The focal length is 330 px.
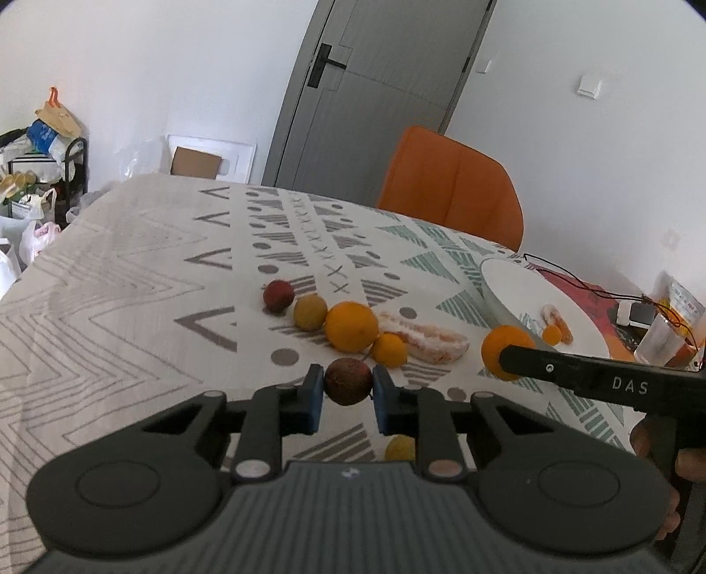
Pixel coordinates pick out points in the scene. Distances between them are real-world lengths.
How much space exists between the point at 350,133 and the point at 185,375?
1.625 metres

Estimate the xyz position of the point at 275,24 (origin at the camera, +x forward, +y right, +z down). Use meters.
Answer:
(1.107, -0.349, -1.250)

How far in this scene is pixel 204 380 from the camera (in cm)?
17.5

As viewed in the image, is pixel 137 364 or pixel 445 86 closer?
pixel 137 364

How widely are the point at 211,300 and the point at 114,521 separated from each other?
20.6 cm

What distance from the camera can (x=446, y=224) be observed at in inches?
33.80

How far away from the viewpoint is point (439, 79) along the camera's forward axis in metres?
1.444

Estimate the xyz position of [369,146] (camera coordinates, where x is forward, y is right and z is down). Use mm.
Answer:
(1605, 103, -783)

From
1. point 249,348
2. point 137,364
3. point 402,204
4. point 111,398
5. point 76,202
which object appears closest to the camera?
point 111,398

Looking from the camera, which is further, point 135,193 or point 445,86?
point 445,86

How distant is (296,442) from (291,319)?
101 mm

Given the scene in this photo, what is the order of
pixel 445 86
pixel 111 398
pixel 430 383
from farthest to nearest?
1. pixel 445 86
2. pixel 430 383
3. pixel 111 398

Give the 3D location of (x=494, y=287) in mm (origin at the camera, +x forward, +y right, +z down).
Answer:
(382, 180, -10)

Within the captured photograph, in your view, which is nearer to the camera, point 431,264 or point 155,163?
point 431,264

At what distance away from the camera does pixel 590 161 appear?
833 millimetres

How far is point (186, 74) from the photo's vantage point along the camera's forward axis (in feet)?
3.744

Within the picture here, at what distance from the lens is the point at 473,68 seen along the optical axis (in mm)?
1394

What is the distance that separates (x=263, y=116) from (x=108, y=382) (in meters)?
1.566

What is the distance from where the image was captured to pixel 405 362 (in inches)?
9.47

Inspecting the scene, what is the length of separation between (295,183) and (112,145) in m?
1.021

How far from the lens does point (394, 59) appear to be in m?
1.336

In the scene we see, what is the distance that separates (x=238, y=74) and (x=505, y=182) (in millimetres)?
1262

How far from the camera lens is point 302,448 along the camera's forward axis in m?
0.164
